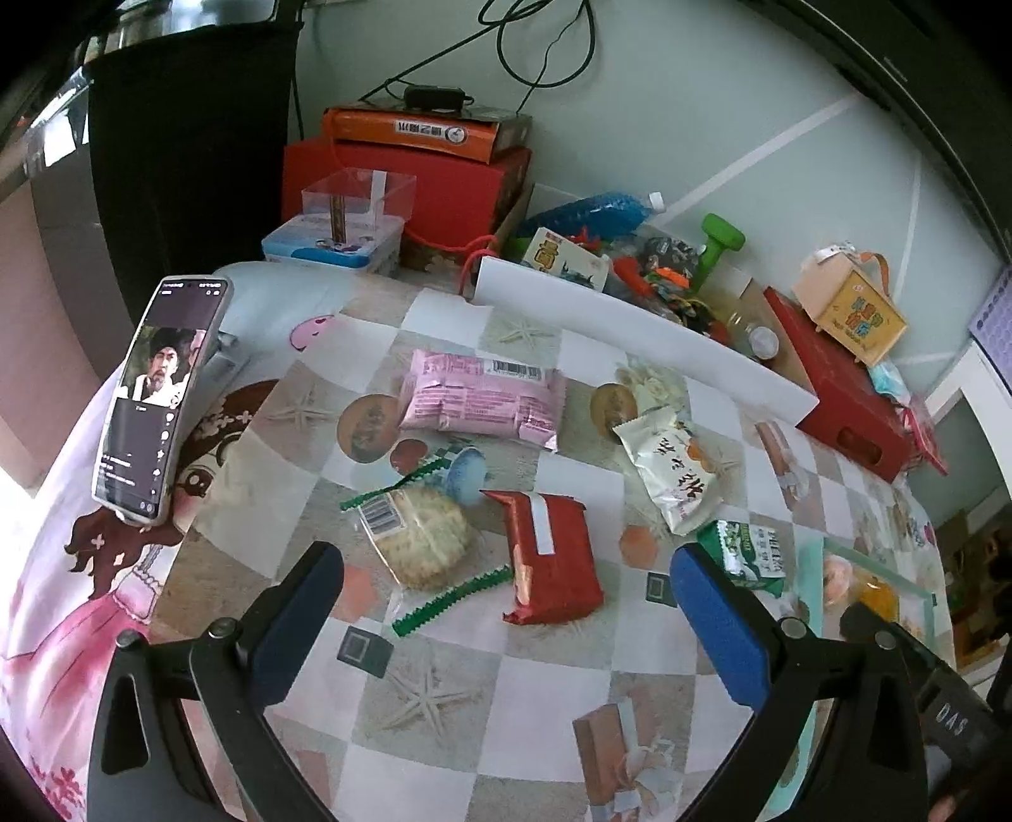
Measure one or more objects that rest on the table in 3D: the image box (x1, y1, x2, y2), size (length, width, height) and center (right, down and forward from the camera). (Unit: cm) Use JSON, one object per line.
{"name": "pink snack package", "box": [400, 350, 565, 451], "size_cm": [10.2, 5.0, 3.6], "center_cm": [-1.4, -0.4, 24.4]}
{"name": "white snack packet", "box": [614, 406, 720, 536], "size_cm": [8.9, 5.4, 2.0], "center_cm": [11.7, 4.1, 25.8]}

